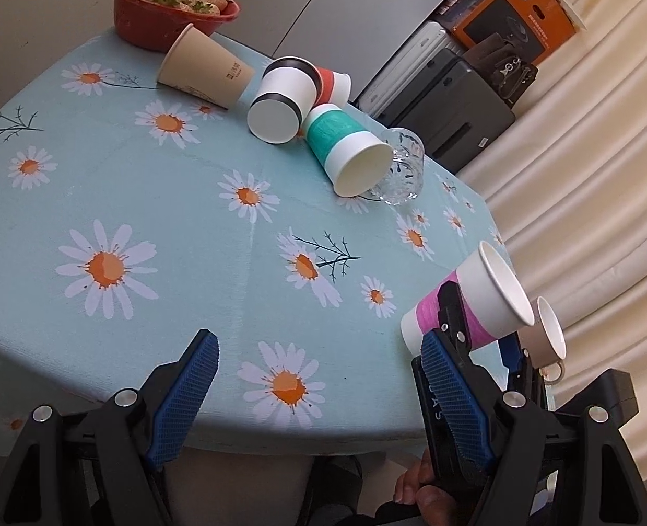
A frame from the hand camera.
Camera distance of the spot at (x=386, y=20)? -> 120.4cm
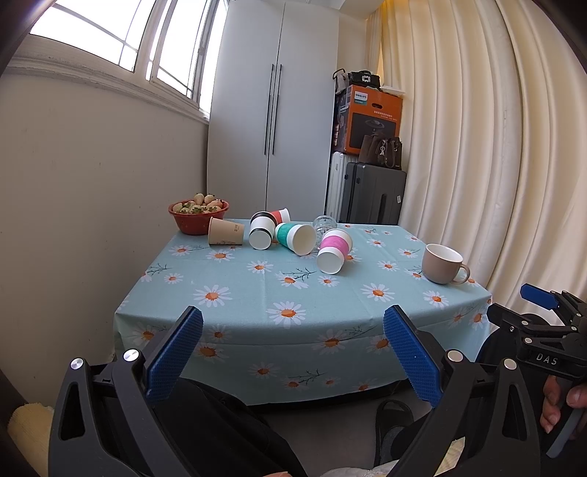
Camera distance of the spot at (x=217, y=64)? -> 131.8cm
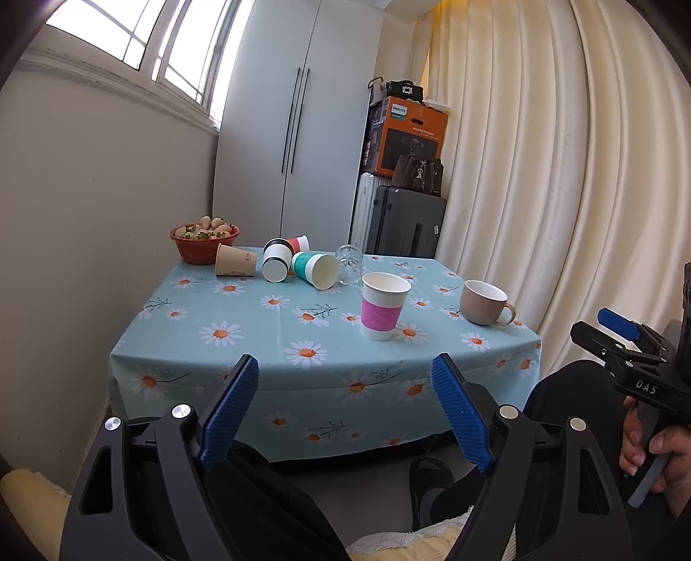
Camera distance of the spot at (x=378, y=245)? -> 160.1cm
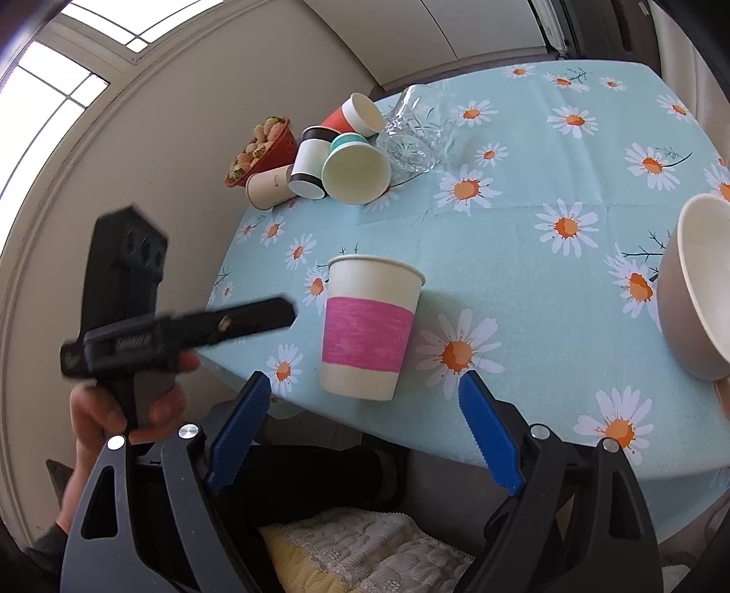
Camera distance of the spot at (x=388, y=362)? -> 17.9cm
